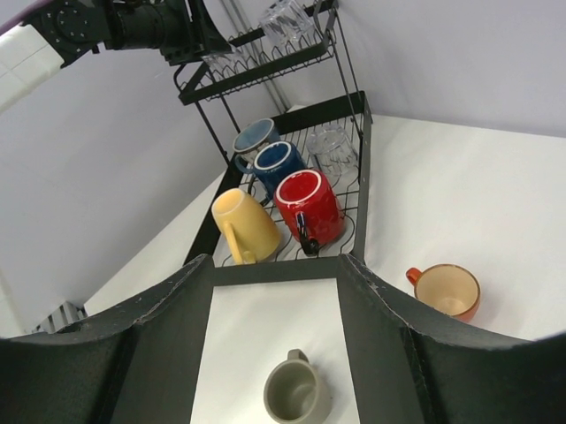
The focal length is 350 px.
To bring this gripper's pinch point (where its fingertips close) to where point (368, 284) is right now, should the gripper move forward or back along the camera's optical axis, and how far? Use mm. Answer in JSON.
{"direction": "back", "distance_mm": 42}

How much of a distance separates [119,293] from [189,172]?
0.33 meters

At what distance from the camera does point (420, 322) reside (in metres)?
0.08

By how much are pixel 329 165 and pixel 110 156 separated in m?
0.49

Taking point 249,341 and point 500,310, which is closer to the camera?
point 500,310

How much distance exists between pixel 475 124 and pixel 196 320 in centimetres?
62.1

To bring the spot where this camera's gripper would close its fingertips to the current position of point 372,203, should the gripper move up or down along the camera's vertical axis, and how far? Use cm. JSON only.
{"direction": "up", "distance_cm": 3.9}

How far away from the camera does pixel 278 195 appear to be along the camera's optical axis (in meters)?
0.51

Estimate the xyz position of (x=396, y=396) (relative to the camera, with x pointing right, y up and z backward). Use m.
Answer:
(0.025, -0.040, -0.076)

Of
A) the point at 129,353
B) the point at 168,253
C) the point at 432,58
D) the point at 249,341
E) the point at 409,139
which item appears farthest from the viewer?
the point at 168,253

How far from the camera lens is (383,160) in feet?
2.07

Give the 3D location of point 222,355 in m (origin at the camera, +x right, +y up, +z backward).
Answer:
(-0.088, -0.204, -0.500)

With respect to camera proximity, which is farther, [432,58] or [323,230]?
[432,58]

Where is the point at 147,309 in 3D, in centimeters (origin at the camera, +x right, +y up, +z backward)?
(-3.4, -2.4, -8.6)

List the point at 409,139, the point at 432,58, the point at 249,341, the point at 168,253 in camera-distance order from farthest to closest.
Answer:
1. the point at 168,253
2. the point at 409,139
3. the point at 432,58
4. the point at 249,341

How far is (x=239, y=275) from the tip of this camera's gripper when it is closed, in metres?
0.39

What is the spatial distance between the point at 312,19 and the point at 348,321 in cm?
56.3

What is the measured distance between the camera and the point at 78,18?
27.9cm

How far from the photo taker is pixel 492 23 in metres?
0.46

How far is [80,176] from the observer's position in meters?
0.72

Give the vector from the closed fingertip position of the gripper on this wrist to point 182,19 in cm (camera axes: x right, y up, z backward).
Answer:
(-10.5, 23.1, -22.1)

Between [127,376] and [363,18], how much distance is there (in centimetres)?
66.8

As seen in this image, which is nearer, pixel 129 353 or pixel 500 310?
pixel 129 353

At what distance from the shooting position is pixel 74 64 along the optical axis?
65.3cm

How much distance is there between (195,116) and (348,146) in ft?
1.45

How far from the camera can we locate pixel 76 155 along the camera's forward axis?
701 mm

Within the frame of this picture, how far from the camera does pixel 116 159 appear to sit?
75.2 cm
